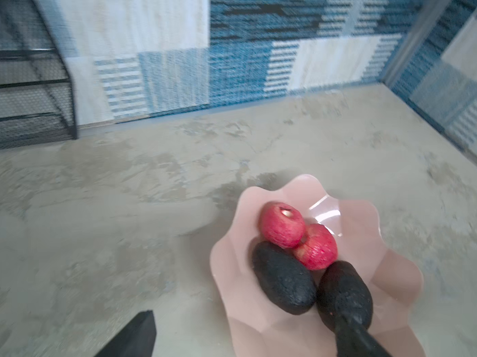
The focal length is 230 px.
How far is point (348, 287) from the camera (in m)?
0.26
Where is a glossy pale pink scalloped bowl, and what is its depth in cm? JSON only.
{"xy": [284, 345], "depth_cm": 25.3}
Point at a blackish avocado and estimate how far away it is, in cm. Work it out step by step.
Pixel: (284, 276)
Edges: (267, 295), (297, 260)
Span in the image = √((297 − 267)² + (295 − 260)²) = 46 px
True span ≈ 5.3 cm
Distance from the camera = focal length × true span / span in the image = 230 × 5.3 / 46 = 26.5 cm
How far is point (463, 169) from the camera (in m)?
0.51
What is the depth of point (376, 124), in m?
0.55
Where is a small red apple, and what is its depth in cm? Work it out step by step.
Pixel: (315, 252)
Edges: (306, 237), (331, 263)
Span in the image = √((331 − 306)² + (263 − 237)²) = 36 px
True span ≈ 4.5 cm
Distance from the camera = focal length × true span / span in the image = 230 × 4.5 / 36 = 28.8 cm
